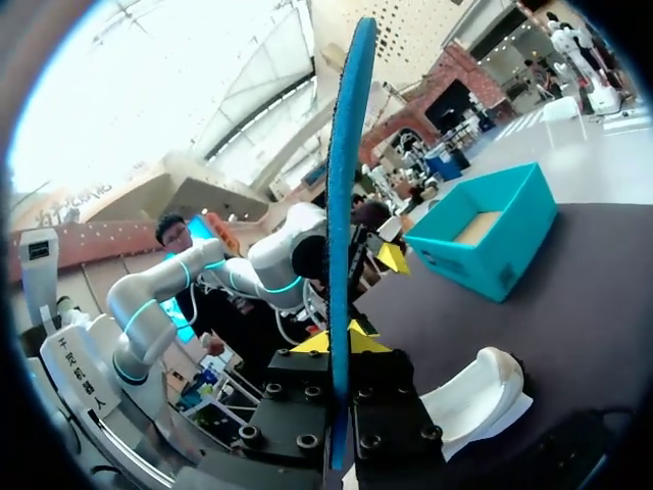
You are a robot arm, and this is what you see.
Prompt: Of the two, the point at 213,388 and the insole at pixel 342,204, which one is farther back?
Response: the point at 213,388

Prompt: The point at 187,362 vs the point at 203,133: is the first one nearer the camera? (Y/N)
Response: Y

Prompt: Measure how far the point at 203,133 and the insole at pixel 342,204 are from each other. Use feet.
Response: 23.8 ft

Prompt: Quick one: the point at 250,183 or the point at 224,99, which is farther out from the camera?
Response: the point at 250,183

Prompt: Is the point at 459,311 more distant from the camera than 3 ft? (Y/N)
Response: N

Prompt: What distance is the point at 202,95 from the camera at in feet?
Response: 11.6 ft

